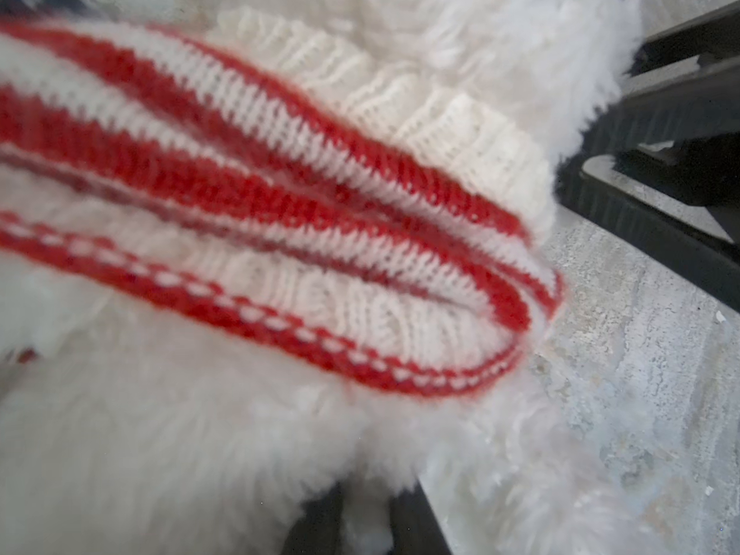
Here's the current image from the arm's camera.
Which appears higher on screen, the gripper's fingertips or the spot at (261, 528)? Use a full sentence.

The gripper's fingertips are higher in the frame.

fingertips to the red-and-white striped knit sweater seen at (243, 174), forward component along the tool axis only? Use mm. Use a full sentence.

The forward distance from the fingertips along the approach axis to the red-and-white striped knit sweater is 5mm.

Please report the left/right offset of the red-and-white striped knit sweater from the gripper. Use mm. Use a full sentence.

The TCP must translate sideways to align with the red-and-white striped knit sweater, by 20mm to the left.

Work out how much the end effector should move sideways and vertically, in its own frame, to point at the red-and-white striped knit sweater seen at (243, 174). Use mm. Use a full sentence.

To line the gripper up with the red-and-white striped knit sweater seen at (243, 174) in its own frame, it should move 20mm to the left and 68mm up.

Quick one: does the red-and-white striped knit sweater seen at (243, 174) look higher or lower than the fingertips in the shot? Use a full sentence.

In the shot, the red-and-white striped knit sweater seen at (243, 174) appears higher than the fingertips.

